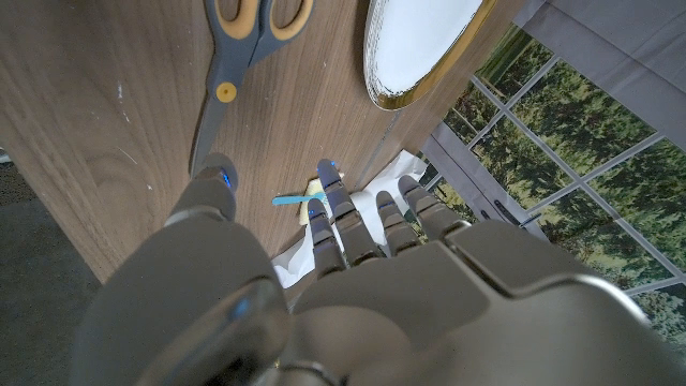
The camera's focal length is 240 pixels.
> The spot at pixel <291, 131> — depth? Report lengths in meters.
0.299 m
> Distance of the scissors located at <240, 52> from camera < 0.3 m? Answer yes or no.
Yes
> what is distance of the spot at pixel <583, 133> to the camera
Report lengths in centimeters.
45.5 cm
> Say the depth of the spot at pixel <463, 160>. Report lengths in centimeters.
64.5 cm
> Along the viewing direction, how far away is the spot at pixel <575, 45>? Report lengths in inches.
17.4 in
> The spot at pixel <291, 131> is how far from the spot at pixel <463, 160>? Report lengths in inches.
20.8 in
